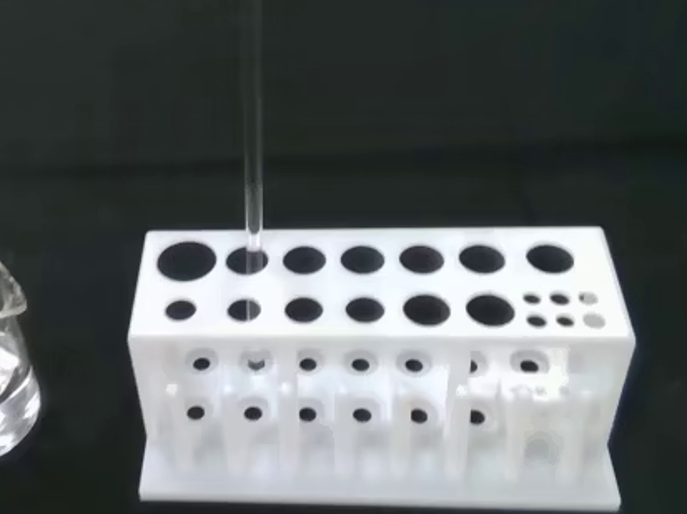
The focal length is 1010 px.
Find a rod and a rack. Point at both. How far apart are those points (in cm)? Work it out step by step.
Rod: at (252, 97), depth ≈ 46.7 cm
Rack: at (385, 361), depth ≈ 48.2 cm
Difference in the image plane ≈ 14.0 cm
Depth difference = 48.2 − 46.7 = 1.5 cm
Total distance = √(difference in the image plane² + depth difference²) = √(14.0² + 1.5²) = 14.1 cm
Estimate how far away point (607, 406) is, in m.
0.478
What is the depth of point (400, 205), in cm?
65.1
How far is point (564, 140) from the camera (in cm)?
68.5
